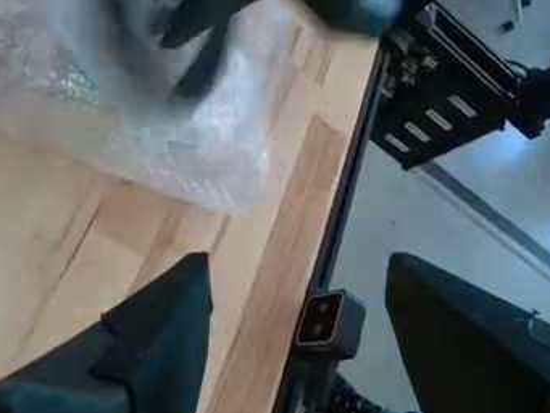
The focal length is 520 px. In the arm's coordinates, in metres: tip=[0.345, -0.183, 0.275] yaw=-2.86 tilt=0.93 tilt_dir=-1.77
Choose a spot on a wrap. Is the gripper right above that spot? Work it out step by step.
Wrap: at (28, 73)
Where the gripper would land: (39, 383)
Error right in the picture ≈ -0.046 m
Error up in the picture ≈ 0.212 m
Picture right, in the arm's axes = (cos(yaw), sin(yaw)) = (cos(-2.86), sin(-2.86)) = (-0.961, -0.278)
Picture up, in the arm's axes = (-sin(yaw), cos(yaw)) = (0.278, -0.961)
Move = error right * picture right + error up * picture up = -0.046 * (-0.961, -0.278) + 0.212 * (0.278, -0.961) = (0.103, -0.191) m
New position = tip + move = (0.345, -0.183) + (0.103, -0.191) = (0.448, -0.374) m
Distance to move = sqrt(0.103^2 + (-0.191)^2) = 0.217 m
Lined up (within 0.02 m)? 0.217 >= 0.02, so no
